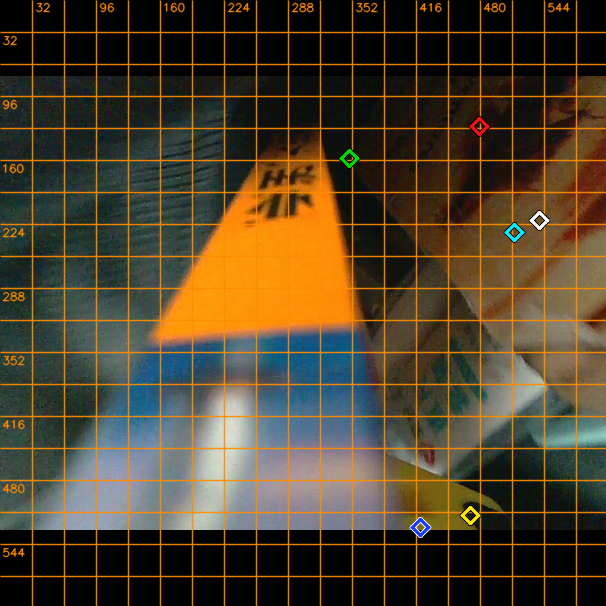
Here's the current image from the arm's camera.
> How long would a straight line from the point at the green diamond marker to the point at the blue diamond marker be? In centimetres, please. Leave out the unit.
14
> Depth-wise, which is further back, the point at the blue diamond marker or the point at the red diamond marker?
point at the red diamond marker
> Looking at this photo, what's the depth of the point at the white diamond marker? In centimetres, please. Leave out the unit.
9
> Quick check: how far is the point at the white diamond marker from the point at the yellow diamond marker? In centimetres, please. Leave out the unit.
7
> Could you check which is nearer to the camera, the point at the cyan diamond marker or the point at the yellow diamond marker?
point at the yellow diamond marker
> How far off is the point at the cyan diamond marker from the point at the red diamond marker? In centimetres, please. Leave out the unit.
4
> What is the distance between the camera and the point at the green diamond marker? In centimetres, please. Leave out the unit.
16
